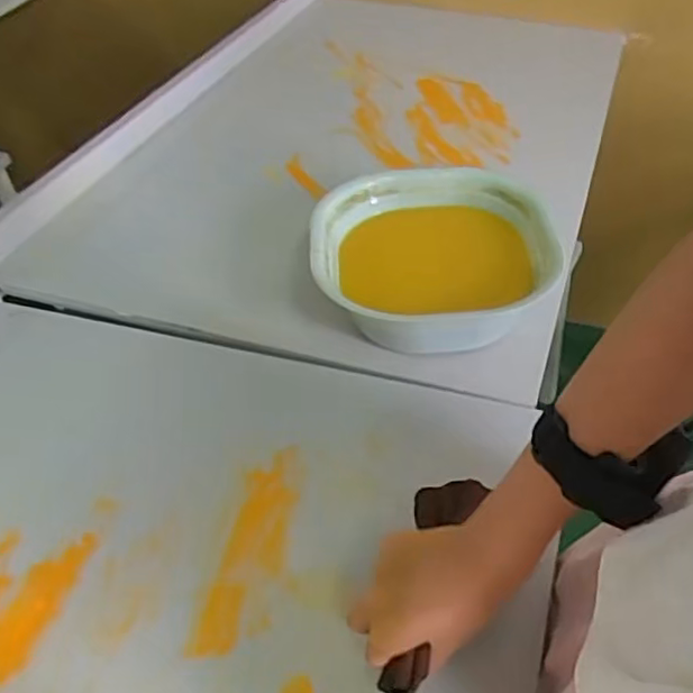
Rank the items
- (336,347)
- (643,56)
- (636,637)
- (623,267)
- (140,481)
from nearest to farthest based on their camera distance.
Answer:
1. (636,637)
2. (140,481)
3. (336,347)
4. (643,56)
5. (623,267)

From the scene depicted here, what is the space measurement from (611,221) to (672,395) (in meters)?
1.166

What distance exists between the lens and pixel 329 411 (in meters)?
0.645

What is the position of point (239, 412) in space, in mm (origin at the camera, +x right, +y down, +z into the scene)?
(-92, 58, 656)

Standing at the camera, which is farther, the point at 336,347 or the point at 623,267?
the point at 623,267

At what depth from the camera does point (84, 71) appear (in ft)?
6.355

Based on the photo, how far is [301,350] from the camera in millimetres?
696

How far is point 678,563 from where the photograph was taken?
31.9 centimetres

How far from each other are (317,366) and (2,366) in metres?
0.297

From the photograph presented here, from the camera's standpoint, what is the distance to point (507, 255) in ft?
2.338

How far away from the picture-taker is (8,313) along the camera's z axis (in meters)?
0.780

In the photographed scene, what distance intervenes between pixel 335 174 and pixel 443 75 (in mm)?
312

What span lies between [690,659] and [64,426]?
1.779ft

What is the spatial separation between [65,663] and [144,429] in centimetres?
19.7

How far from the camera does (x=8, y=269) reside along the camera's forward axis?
817 millimetres

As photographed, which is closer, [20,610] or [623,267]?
[20,610]

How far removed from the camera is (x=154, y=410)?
66.6 centimetres

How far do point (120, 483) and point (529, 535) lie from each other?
1.211ft

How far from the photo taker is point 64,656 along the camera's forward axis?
0.518 m

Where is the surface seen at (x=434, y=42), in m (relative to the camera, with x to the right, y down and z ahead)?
(0.163, -0.554, 1.224)

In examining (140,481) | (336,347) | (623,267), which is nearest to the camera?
(140,481)

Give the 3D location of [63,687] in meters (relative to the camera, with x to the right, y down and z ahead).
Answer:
(-0.181, 0.224, 0.505)
